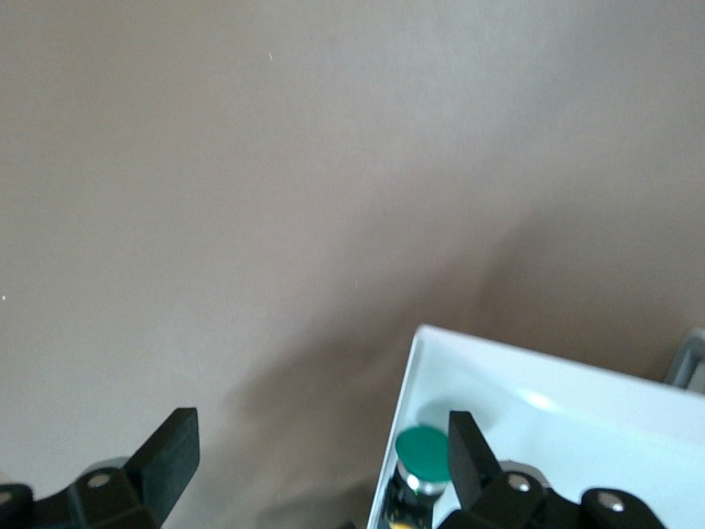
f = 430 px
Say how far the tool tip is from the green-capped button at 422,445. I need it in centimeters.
about 9.4 cm
